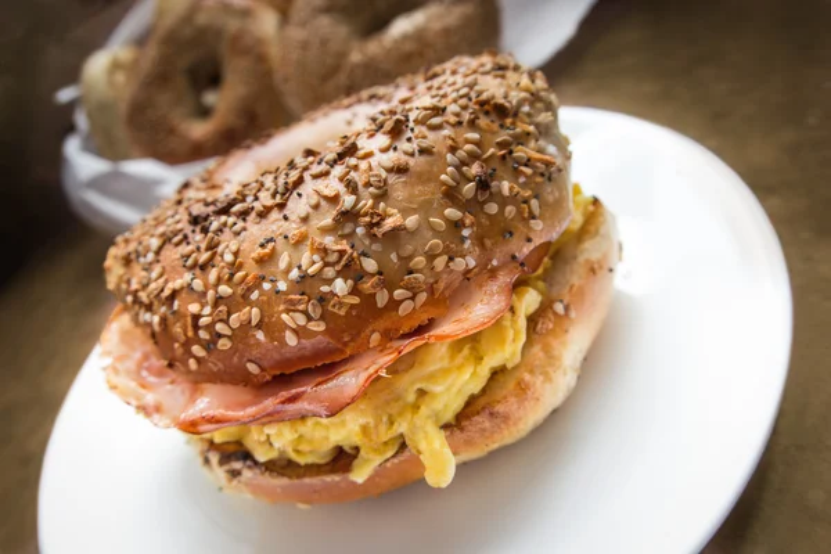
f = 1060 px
- the scrambled egg at (x=407, y=396) real-world length: 9.3 cm
- the slice of ham camera range: 23.1 cm
- viewer distance to the bagel bottom half at (x=481, y=412): 23.6 cm
- the bagel hole at (x=205, y=85)/the golden brown bread at (x=351, y=230) closer to camera: The golden brown bread
- the golden brown bread at (x=351, y=230) tip-to-tip length: 9.8 cm
